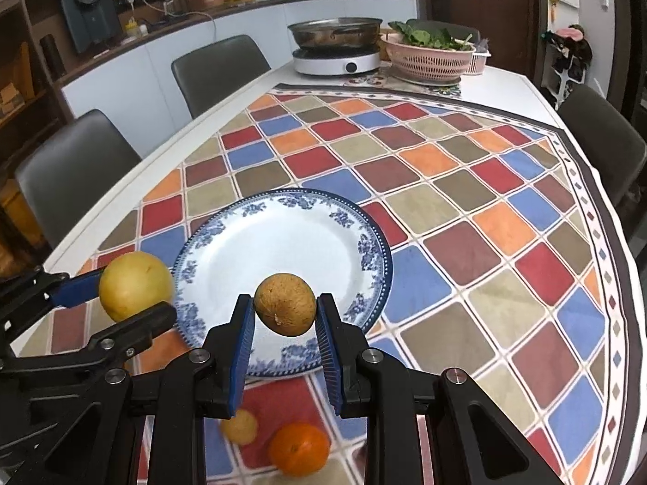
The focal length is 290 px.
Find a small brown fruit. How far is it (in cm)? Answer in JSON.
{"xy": [284, 298], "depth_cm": 11.1}
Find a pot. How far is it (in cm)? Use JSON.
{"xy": [353, 33], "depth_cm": 55.0}
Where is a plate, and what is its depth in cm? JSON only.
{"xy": [309, 233], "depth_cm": 30.0}
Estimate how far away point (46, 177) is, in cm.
61.3
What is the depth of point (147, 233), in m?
0.36
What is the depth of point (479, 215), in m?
0.28
